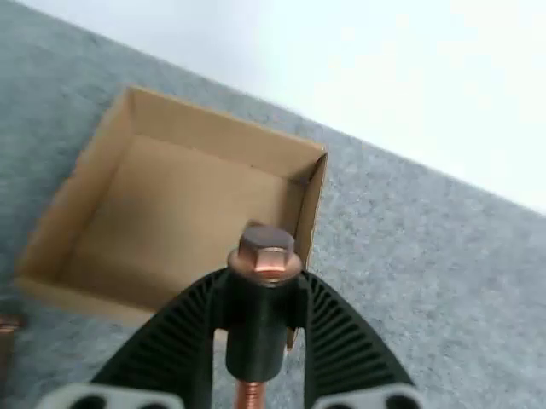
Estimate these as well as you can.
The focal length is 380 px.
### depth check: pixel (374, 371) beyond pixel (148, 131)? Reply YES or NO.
NO

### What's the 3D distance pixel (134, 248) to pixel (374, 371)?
around 0.228 m

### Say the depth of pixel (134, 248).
around 0.273 m

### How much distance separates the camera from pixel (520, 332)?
around 0.314 m

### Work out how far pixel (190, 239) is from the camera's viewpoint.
around 0.286 m

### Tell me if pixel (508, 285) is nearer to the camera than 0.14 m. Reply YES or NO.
NO

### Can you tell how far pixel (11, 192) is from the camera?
around 0.272 m

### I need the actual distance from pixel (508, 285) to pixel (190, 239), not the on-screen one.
around 0.272 m

